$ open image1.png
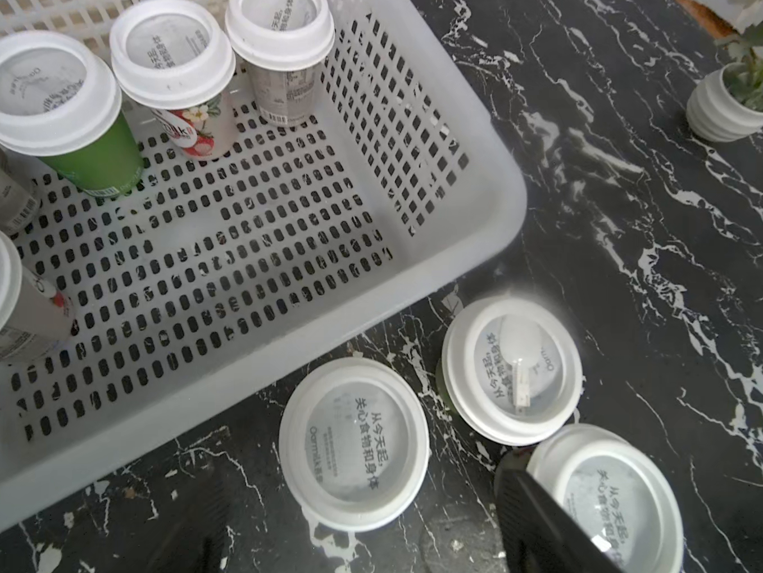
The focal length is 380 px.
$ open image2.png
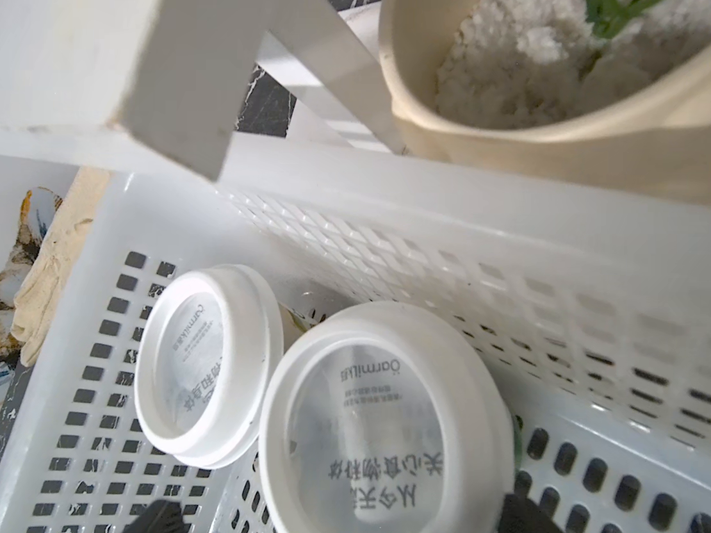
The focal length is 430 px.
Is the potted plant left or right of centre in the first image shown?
Right
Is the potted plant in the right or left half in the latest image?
Right
